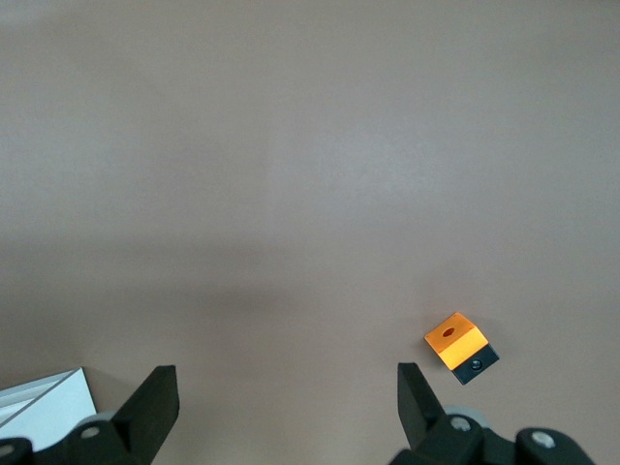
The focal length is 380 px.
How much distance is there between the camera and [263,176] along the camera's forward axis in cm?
61.0

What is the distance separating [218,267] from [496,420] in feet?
1.815

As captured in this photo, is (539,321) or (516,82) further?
(539,321)

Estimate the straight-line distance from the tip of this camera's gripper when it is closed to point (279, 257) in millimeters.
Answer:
462

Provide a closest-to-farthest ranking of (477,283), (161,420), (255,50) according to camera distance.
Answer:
1. (161,420)
2. (255,50)
3. (477,283)

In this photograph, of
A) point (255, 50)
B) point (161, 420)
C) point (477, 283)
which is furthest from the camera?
point (477, 283)

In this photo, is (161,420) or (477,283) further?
(477,283)

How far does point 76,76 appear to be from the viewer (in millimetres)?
594

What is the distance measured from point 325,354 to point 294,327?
69 millimetres

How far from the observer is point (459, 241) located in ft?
2.041

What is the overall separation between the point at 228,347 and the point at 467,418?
57.9 centimetres

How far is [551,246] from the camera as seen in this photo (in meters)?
0.623

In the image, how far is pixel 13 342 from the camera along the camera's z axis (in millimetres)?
635

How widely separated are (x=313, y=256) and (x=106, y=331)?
1.235 ft

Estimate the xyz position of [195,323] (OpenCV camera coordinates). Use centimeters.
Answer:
(-19.8, 15.1, 63.3)

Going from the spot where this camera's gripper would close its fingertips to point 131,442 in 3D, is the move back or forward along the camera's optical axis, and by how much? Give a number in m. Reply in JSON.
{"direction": "back", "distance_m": 0.049}

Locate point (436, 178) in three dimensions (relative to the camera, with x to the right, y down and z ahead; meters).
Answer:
(0.203, -0.090, 0.612)

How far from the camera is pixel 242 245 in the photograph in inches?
24.47

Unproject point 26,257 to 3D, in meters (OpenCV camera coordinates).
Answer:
(-0.479, 0.039, 0.622)

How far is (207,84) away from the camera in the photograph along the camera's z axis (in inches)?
23.44

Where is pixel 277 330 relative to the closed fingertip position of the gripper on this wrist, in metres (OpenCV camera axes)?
(-0.048, 0.104, 0.472)

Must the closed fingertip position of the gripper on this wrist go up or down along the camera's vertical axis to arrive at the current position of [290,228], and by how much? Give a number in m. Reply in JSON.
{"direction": "up", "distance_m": 0.069}

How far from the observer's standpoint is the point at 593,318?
635mm

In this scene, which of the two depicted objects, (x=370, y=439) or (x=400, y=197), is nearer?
(x=400, y=197)

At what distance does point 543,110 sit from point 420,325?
405mm

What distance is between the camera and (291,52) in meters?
0.591

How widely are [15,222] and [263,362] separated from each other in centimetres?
47.6
